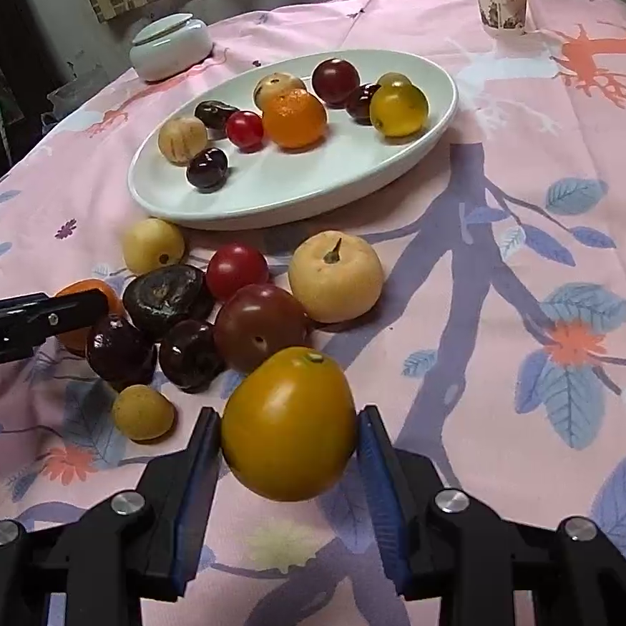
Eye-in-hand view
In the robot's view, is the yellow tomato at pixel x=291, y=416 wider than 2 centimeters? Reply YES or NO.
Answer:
YES
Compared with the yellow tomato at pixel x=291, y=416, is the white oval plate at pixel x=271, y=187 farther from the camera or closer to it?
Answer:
Farther
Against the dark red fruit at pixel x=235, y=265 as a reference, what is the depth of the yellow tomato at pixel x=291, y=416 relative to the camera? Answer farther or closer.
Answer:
Closer
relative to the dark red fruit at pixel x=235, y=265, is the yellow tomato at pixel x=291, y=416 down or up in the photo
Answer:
Down
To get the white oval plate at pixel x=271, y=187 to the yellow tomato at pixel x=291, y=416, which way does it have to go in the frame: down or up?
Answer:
Down
